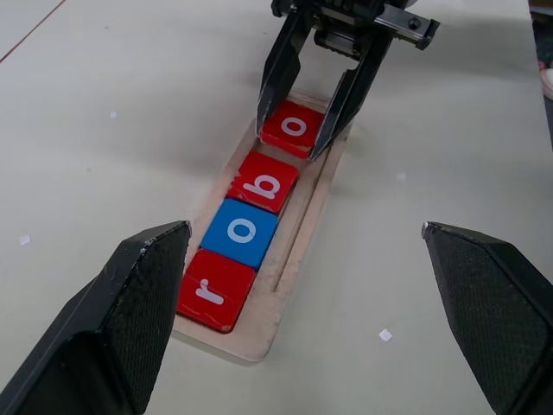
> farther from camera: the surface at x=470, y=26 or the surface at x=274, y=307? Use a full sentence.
Of the pair the surface at x=470, y=26 and the surface at x=274, y=307, the one farther out is the surface at x=470, y=26.
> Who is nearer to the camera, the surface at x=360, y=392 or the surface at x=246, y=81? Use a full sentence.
Comparing the surface at x=360, y=392 and the surface at x=246, y=81, the smaller distance from the camera belongs to the surface at x=360, y=392.
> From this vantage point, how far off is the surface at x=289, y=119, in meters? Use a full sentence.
Relative to the camera, the surface at x=289, y=119 sits at a depth of 0.200 m.
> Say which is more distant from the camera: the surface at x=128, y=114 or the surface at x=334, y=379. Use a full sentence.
Out of the surface at x=128, y=114 and the surface at x=334, y=379, the one further from the camera is the surface at x=128, y=114.
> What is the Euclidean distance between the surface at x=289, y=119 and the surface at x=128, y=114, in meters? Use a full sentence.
The Euclidean distance from the surface at x=289, y=119 to the surface at x=128, y=114 measures 0.103 m.
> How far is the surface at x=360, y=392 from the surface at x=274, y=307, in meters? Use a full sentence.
A straight line from the surface at x=360, y=392 to the surface at x=274, y=307 would be 0.052 m long.
